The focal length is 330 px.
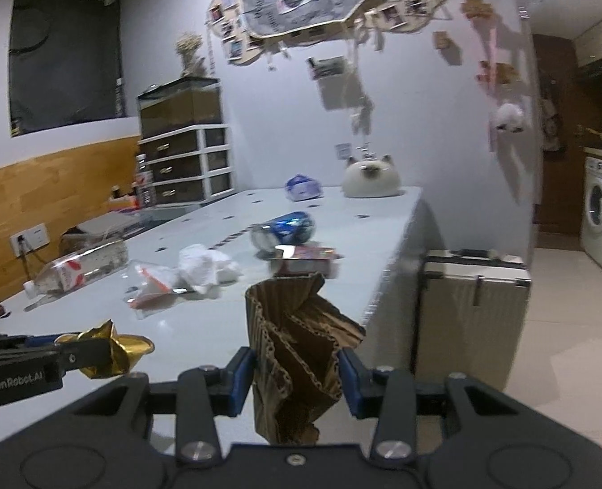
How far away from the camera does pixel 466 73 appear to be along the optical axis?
87.4cm

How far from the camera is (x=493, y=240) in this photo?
1006 millimetres

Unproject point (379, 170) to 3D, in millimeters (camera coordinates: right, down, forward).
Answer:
(224, -213, 922)

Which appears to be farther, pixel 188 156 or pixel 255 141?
pixel 255 141

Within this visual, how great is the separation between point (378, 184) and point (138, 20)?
1.500m

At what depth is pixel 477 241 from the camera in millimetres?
1029

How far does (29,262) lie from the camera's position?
3.236 ft

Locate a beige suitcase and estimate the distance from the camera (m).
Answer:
(475, 316), 0.889 m

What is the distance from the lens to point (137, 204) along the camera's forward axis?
1.273m

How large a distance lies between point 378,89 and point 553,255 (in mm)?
2249

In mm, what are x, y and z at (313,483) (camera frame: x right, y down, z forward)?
(2, 40, 45)

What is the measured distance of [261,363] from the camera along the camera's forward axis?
124mm

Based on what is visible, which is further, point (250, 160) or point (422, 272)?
point (250, 160)

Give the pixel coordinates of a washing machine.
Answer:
(600,213)

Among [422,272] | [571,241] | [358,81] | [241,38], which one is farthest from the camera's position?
[571,241]

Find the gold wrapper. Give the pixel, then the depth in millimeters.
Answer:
(113, 352), 195 millimeters

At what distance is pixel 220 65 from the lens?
47.79 inches

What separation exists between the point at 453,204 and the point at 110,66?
1.730 m

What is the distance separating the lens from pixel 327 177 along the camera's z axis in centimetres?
119.9

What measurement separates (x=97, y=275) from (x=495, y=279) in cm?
99.3
